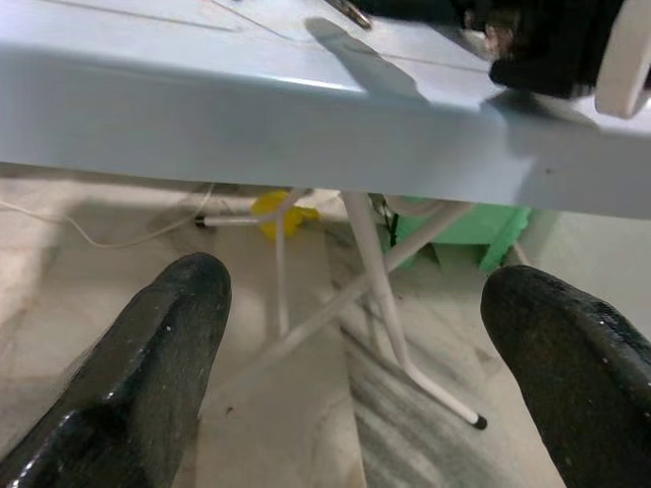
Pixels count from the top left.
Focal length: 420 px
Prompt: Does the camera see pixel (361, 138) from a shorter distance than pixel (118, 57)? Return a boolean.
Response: false

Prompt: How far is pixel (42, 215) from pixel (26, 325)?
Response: My estimate is 29.0 cm.

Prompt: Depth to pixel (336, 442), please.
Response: Looks like 77.2 cm.

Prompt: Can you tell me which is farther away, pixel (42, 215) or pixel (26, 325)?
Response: Pixel (42, 215) is further away.

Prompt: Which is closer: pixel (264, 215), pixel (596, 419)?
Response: It looks like pixel (596, 419) is nearer.

